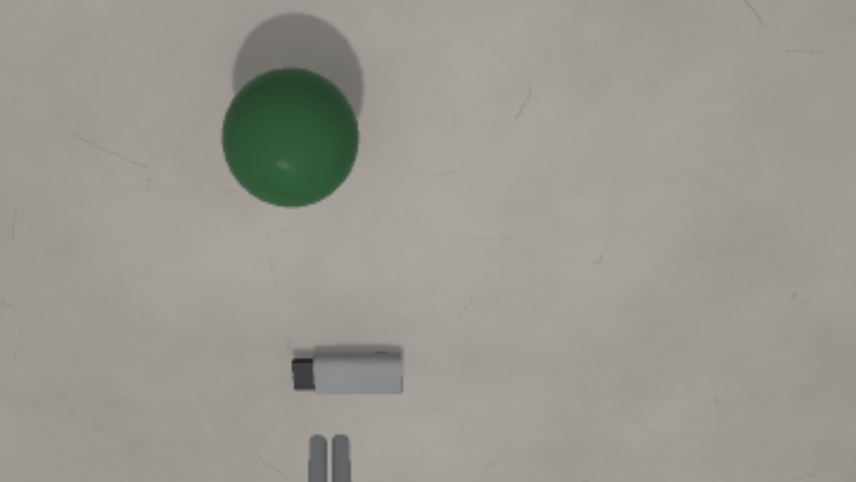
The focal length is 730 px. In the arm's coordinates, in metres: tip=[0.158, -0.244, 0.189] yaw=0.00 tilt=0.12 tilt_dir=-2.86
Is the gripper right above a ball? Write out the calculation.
Ball: at (290, 136)
Where the gripper would land: (370, 166)
Offset right in the image ≈ -0.020 m
Offset up in the image ≈ 0.025 m
Image right, in the arm's axes = (cos(yaw), sin(yaw)) = (cos(0.00), sin(0.00)) = (1.000, 0.000)
Image up, in the arm's axes = (-sin(yaw), cos(yaw)) = (0.000, 1.000)
Move = offset right × image right + offset up × image up = -0.020 × (1.000, 0.000) + 0.025 × (0.000, 1.000) = (-0.020, 0.025) m
New position = tip + move = (0.158, -0.244) + (-0.020, 0.025) = (0.138, -0.219) m
Distance to move = √((-0.020)² + 0.025²) = 0.032 m
Lined up (within 0.02 m)? 0.032 ≥ 0.02, so no
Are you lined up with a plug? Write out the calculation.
Plug: at (349, 373)
Where the gripper would land: (370, 166)
Offset right in the image ≈ -0.006 m
Offset up in the image ≈ -0.084 m
Image right, in the arm's axes = (cos(yaw), sin(yaw)) = (cos(0.00), sin(0.00)) = (1.000, 0.000)
Image up, in the arm's axes = (-sin(yaw), cos(yaw)) = (0.000, 1.000)
Move = offset right × image right + offset up × image up = -0.006 × (1.000, 0.000) + (-0.084) × (0.000, 1.000) = (-0.006, -0.084) m
New position = tip + move = (0.158, -0.244) + (-0.006, -0.084) = (0.152, -0.328) m
Distance to move = √((-0.006)² + (-0.084)²) = 0.084 m
Lined up (within 0.02 m)? 0.084 ≥ 0.02, so no
